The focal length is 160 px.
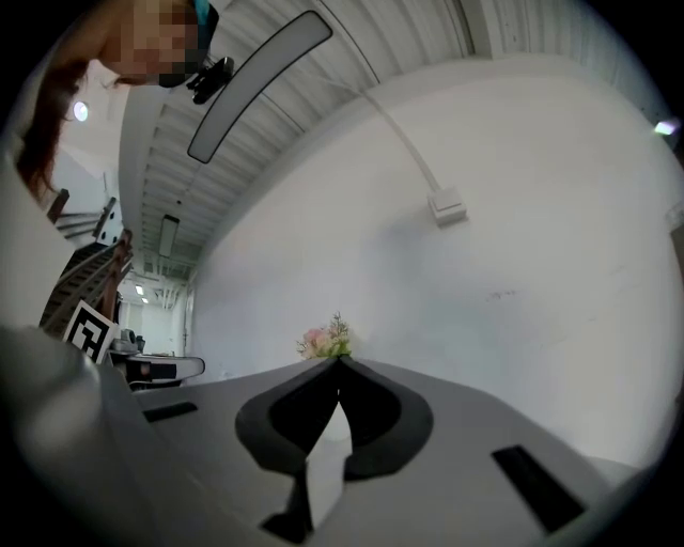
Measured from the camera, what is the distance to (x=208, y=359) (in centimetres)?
122.4

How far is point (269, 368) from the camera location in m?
0.668

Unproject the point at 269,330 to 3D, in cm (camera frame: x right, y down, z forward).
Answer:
(-33.9, 26.1, 71.7)

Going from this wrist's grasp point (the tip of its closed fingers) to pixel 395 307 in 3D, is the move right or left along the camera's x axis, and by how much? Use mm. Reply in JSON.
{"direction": "right", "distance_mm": 160}

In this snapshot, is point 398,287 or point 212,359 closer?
point 398,287

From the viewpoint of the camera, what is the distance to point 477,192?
0.350m

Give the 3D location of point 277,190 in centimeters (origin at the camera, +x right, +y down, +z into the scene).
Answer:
(-44.0, -59.8, 100.4)

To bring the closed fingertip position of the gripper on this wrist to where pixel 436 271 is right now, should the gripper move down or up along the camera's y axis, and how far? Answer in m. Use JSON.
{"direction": "up", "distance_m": 0.065}

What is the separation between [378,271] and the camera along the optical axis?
0.479 meters

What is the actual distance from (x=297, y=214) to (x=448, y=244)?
27.24 inches

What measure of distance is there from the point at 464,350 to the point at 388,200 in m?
0.499

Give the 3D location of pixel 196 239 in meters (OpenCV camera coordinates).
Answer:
(-2.422, -0.615, 2.137)

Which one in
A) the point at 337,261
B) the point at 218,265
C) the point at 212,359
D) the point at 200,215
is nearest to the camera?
the point at 337,261

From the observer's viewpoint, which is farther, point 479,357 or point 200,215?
point 200,215

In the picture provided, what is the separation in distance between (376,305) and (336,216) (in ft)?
1.270

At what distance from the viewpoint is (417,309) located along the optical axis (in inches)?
15.54

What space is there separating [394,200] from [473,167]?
28.4 centimetres

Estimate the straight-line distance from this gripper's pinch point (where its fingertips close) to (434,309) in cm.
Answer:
36.1

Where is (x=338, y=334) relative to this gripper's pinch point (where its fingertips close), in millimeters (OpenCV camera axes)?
(2, 76, 237)

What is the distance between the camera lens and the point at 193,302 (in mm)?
2008

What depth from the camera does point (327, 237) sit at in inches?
24.70

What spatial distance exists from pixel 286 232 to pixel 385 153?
0.592m

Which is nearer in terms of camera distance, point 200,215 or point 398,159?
point 398,159

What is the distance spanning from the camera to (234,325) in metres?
0.954

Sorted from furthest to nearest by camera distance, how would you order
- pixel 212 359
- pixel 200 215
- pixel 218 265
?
pixel 200 215, pixel 218 265, pixel 212 359

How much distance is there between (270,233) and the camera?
35.38 inches

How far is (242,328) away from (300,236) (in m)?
0.683
